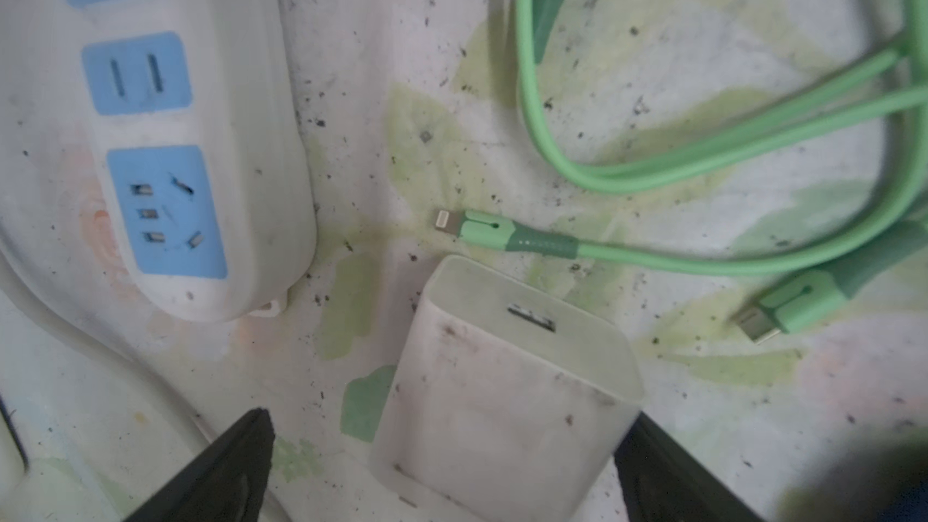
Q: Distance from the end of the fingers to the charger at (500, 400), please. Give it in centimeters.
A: roughly 2 centimeters
